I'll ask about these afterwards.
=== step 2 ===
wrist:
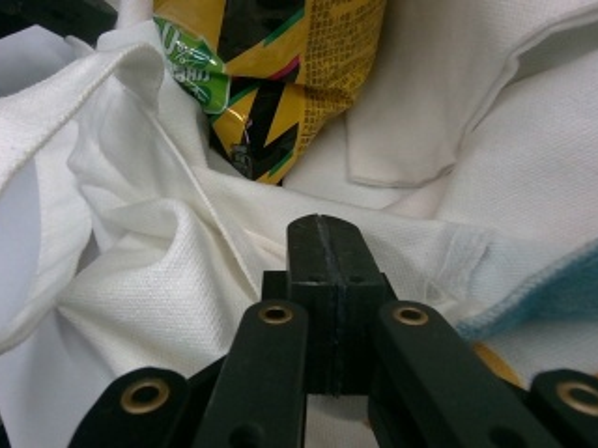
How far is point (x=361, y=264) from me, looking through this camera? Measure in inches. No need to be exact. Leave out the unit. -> 3
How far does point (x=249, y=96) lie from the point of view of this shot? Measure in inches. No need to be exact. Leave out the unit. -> 6
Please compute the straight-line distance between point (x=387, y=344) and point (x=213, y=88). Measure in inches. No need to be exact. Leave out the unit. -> 5
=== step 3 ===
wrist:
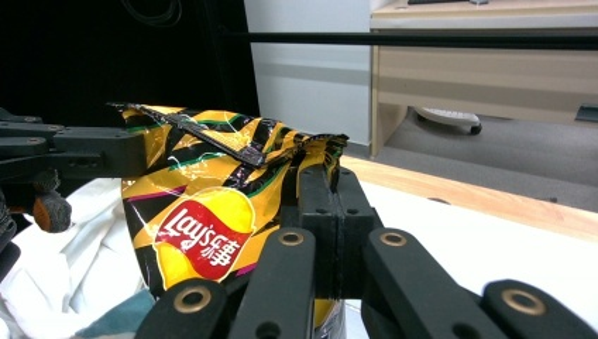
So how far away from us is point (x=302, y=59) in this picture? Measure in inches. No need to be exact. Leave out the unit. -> 64
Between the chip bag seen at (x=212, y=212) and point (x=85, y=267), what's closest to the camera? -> chip bag seen at (x=212, y=212)
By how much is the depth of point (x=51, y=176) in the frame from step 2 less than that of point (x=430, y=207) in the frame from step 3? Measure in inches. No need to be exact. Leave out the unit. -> 10
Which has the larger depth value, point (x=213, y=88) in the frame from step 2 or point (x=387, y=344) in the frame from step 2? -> point (x=213, y=88) in the frame from step 2
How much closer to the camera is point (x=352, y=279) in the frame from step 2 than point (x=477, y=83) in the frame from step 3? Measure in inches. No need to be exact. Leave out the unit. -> 47
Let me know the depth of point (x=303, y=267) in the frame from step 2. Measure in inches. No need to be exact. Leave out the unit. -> 3
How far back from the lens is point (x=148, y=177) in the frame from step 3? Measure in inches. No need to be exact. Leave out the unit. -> 7
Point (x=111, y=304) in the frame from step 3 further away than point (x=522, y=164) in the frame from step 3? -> no
